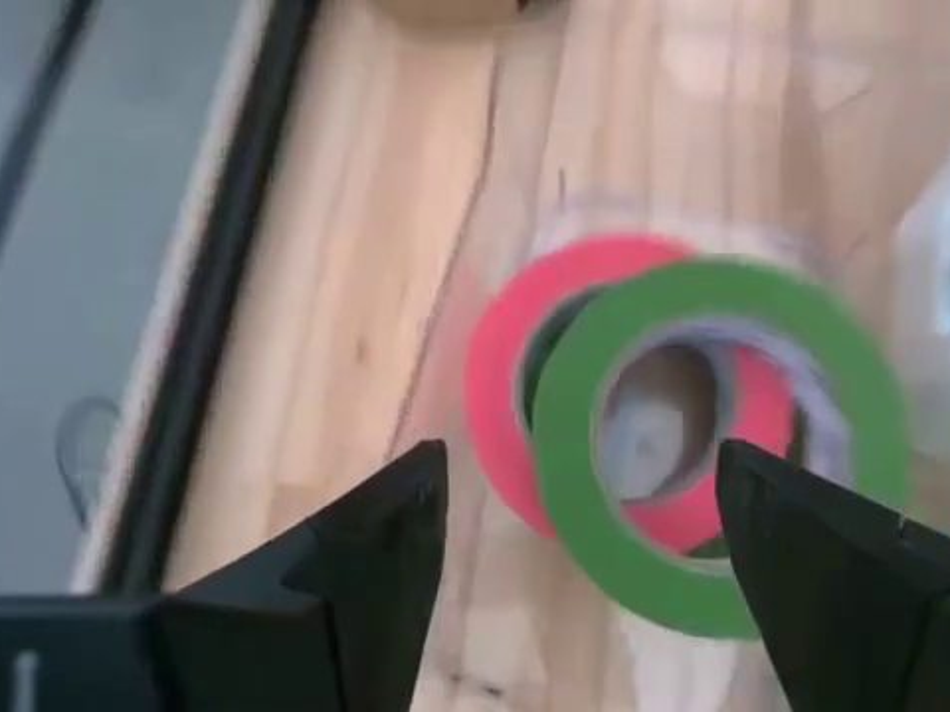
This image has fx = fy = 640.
1. Does the hand's line of travel pass the green tape at x=664, y=586 at a distance of 3.4cm or less? Reply YES or NO.
NO.
2. What advance is still needed to bring the fingertips level with the green tape at x=664, y=586? Answer in centimetres.
~5.0cm.
